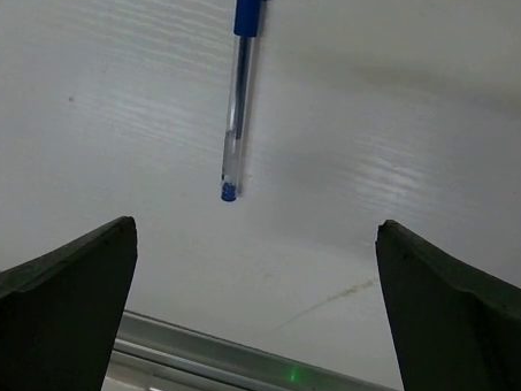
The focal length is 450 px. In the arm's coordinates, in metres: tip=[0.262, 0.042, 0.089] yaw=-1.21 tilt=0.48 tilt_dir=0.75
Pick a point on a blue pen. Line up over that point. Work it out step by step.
Blue pen: pixel (245, 36)
Spot straight below the gripper: (293, 144)
Error right in the picture ≈ -0.020 m
Error up in the picture ≈ 0.051 m
Picture right, in the arm's axes = (cos(yaw), sin(yaw)) = (cos(-1.21), sin(-1.21)) = (0.353, -0.936)
Picture up, in the arm's axes = (-sin(yaw), cos(yaw)) = (0.936, 0.353)
Move = error right · picture right + error up · picture up = -0.020 · (0.353, -0.936) + 0.051 · (0.936, 0.353) = (0.041, 0.037) m
Goal = tip + move = (0.262, 0.042) + (0.041, 0.037) = (0.303, 0.079) m
Length of the move = √(0.041² + 0.037²) = 0.055 m
Lined up before moving (within 0.02 m)? 0.055 ≥ 0.02, so no
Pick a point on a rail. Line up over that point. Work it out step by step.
Rail: pixel (240, 359)
Spot straight below the gripper: (293, 144)
Error right in the picture ≈ -0.035 m
Error up in the picture ≈ -0.164 m
Picture right, in the arm's axes = (cos(yaw), sin(yaw)) = (cos(-1.21), sin(-1.21)) = (0.353, -0.936)
Picture up, in the arm's axes = (-sin(yaw), cos(yaw)) = (0.936, 0.353)
Move = error right · picture right + error up · picture up = -0.035 · (0.353, -0.936) + (-0.164) · (0.936, 0.353) = (-0.166, -0.025) m
Goal = tip + move = (0.262, 0.042) + (-0.166, -0.025) = (0.096, 0.017) m
Length of the move = √((-0.166)² + (-0.025)²) = 0.168 m
Lined up before moving (within 0.02 m)? 0.168 ≥ 0.02, so no
